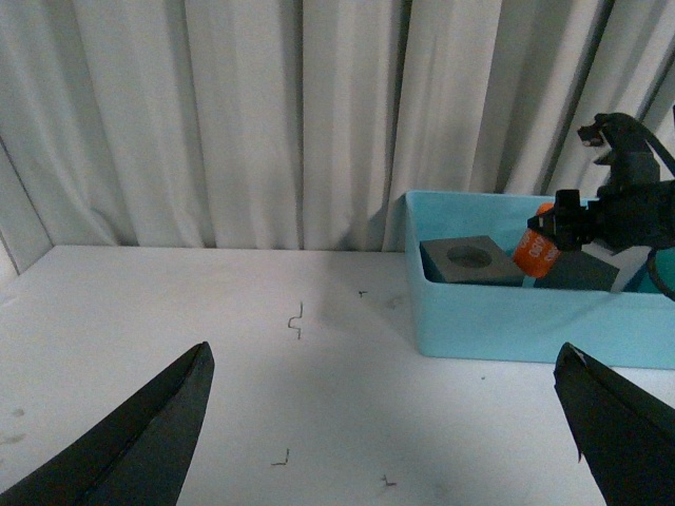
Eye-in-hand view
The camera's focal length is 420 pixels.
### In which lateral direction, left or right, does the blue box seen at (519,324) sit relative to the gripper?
right

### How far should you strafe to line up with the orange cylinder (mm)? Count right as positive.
212

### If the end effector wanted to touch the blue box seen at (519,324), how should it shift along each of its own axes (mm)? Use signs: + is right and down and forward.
[173, 195, 251]

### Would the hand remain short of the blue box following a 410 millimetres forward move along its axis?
no

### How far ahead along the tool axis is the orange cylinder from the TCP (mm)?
328

